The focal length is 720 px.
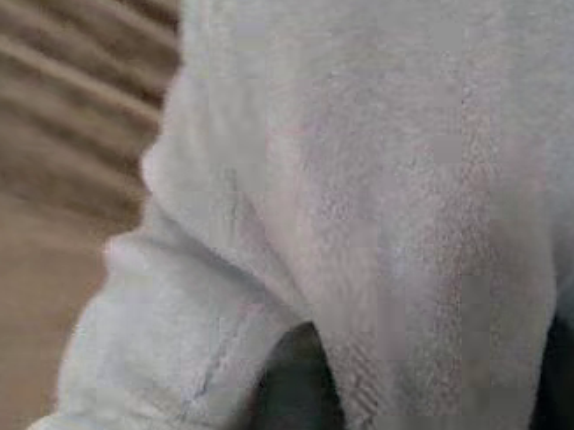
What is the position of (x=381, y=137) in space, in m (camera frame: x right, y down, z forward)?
(0.011, -0.008, 0.080)

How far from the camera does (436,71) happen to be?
8.2cm

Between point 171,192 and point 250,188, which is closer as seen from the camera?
point 250,188

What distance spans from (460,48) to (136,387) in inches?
2.82

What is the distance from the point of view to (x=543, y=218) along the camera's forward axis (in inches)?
3.26

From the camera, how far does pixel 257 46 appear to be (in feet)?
0.294

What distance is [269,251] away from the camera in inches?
3.88

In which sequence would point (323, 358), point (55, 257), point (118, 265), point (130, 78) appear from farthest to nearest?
point (130, 78) → point (55, 257) → point (118, 265) → point (323, 358)

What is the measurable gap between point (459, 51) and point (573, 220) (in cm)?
2.5

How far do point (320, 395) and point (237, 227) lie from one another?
3.8 centimetres

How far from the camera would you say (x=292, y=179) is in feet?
0.277

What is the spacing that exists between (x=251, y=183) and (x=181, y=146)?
0.023 metres

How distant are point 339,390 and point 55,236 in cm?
37.4

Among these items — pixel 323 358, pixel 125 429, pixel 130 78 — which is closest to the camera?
pixel 323 358

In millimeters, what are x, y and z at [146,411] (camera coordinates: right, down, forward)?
(-22, 31, 113)

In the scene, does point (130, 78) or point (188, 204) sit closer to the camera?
point (188, 204)

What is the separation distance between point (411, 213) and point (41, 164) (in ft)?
1.298

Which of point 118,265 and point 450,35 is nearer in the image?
point 450,35

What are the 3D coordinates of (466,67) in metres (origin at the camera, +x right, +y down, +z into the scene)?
(0.021, -0.017, 0.082)

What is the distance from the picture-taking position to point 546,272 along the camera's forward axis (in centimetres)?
8.0

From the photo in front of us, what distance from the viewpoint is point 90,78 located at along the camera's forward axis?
473mm

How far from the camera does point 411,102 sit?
0.081 meters

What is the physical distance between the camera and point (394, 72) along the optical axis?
0.082 metres
